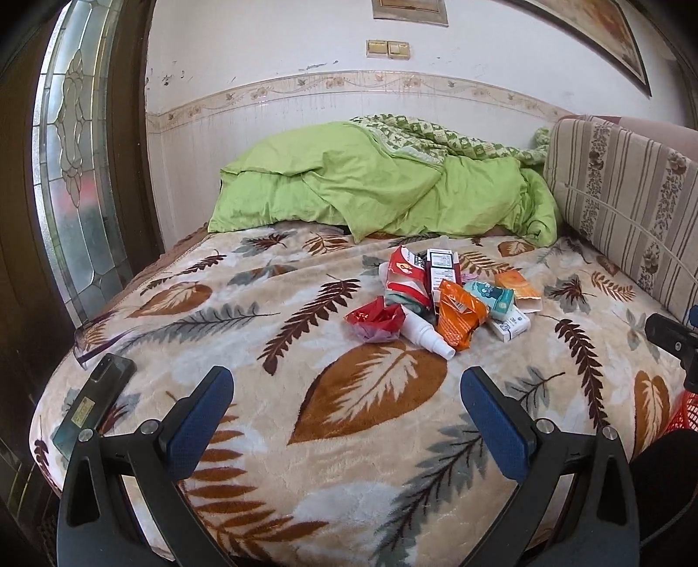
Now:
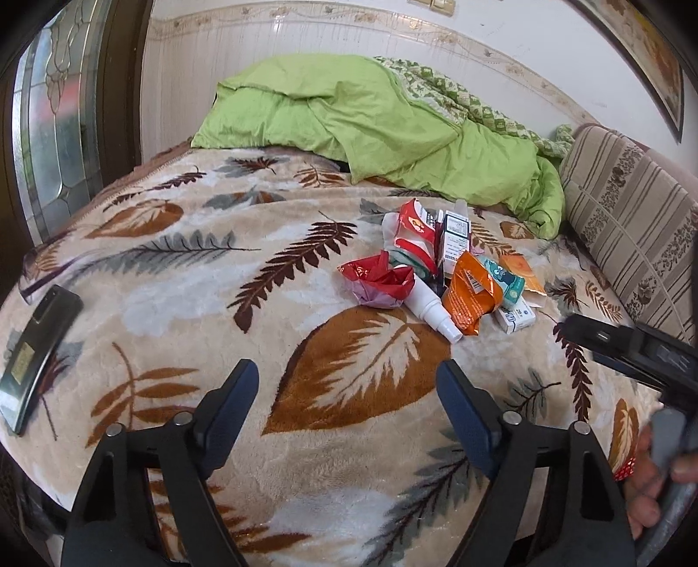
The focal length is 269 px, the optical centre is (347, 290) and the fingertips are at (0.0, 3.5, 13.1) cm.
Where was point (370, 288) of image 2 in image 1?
[369, 327]
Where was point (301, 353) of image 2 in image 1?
[317, 385]
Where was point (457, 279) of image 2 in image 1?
[443, 305]
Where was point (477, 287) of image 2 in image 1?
[461, 307]
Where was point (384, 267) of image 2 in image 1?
[380, 308]
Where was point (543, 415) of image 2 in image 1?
[547, 405]
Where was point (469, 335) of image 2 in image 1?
[464, 349]
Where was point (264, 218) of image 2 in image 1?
[280, 288]
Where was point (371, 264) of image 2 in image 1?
[370, 309]
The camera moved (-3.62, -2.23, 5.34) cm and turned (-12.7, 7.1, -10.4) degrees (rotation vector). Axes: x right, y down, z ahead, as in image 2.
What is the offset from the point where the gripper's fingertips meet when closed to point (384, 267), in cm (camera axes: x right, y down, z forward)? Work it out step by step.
Match in image 1: (380, 308)
Lens distortion: small
Without the rotation = (380, 308) rotated by (12.7, -7.1, 10.4) degrees = (348, 251)
Disparity in x = 348 - 384 = -36 px
Pixels from centre = 348 - 347 = 1 px
Depth = (focal length * move right - pixels from centre * move ahead) / disparity = (269 * (-3.62) - 1 * 5.34) / (-36) = (-973.78 - 5.34) / (-36) = -979.12 / (-36) = 27.2 cm
Right of the camera = (x - centre x) * depth / focal length = (384 - 347) * 27.2 / 269 = 3.7 cm
Down from the camera = (y - centre y) * depth / focal length = (267 - 290) * 27.2 / 269 = -2.3 cm
Offset = (right, down, depth) - fingertips = (3.7, -2.3, 27.2) - (0.0, 3.5, 13.1) = (3.7, -5.8, 14.1) cm
Between the fingers? no
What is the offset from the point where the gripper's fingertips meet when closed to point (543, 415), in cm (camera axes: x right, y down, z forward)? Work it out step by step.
Match in image 1: (547, 405)
Lens distortion: too large to triangulate
Estimated depth: about 18.3 cm
Right of the camera: about 18.6 cm
Down from the camera: about 11.9 cm
Offset = (right, down, depth) - fingertips = (18.6, 11.9, 18.3) - (0.0, 3.5, 13.1) = (18.6, 8.4, 5.2) cm
Between the fingers? no
